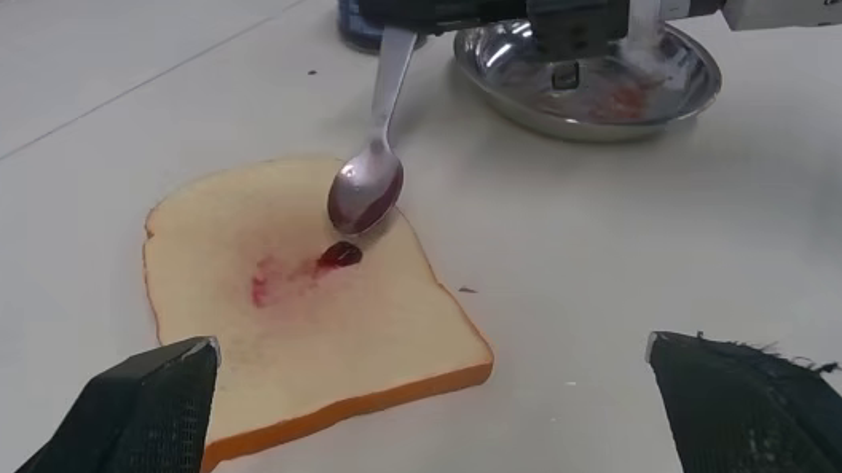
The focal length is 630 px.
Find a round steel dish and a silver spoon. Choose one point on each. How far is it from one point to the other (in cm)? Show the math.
Round steel dish: at (665, 77), depth ≈ 34.8 cm
Silver spoon: at (364, 191), depth ≈ 27.1 cm
Gap in the image plane ≈ 18.4 cm
Depth gap = 34.8 - 27.1 = 7.7 cm
Straight-line distance = √(gap in the image plane² + depth gap²) = √(18.4² + 7.7²) = 19.9 cm
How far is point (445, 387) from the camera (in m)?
0.230
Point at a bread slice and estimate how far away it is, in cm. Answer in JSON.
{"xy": [326, 347], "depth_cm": 23.7}
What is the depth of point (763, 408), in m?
0.074
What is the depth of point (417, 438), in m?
0.218
